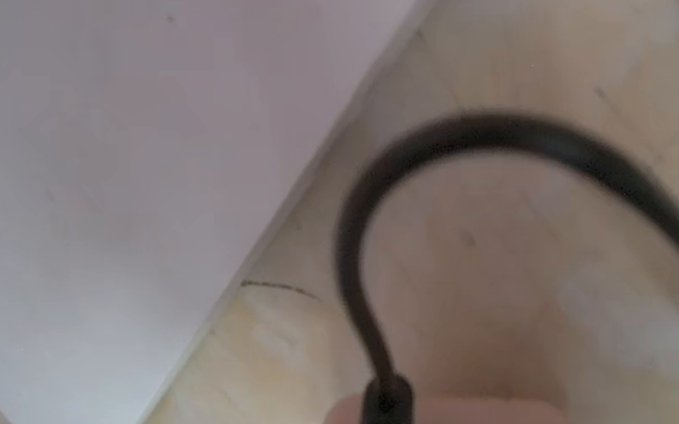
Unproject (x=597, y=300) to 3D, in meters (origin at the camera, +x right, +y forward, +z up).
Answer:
(0.042, 0.089, -0.013)

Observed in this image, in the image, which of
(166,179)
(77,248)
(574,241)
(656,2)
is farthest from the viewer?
(77,248)

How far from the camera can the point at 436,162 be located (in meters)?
0.093

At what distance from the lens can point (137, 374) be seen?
0.152 m

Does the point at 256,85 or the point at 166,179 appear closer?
the point at 256,85

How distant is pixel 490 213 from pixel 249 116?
0.041 metres

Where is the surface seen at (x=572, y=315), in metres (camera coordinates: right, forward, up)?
(0.039, 0.093, -0.016)

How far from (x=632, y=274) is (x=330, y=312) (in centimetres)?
6.3

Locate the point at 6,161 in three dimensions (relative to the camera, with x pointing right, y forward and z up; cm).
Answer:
(-6.8, 13.5, 1.1)

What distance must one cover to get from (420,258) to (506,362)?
24 millimetres

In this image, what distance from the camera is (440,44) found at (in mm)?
83

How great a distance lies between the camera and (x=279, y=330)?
0.136 metres

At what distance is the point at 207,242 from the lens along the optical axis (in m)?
0.113

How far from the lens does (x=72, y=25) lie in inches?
4.09

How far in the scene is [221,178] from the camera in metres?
0.102

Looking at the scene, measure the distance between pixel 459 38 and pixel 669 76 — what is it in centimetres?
2.9

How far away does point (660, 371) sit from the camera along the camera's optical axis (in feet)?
0.289

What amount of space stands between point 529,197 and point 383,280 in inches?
1.41

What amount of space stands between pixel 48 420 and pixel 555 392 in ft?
0.509

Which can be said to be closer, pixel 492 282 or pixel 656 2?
pixel 656 2

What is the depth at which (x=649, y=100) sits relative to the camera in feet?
0.231

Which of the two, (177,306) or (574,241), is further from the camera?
(177,306)

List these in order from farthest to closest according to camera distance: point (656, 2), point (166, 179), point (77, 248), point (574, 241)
point (77, 248) → point (166, 179) → point (574, 241) → point (656, 2)
